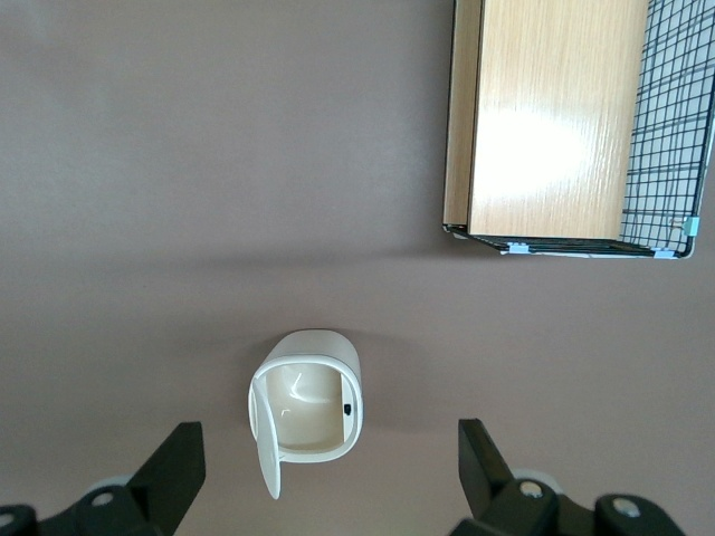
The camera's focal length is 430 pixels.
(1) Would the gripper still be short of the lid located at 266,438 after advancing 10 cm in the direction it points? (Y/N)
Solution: Y
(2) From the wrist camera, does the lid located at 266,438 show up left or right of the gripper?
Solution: Left
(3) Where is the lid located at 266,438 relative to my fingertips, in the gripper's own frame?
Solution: 9.8 cm left, then 17.4 cm down, then 30.0 cm forward
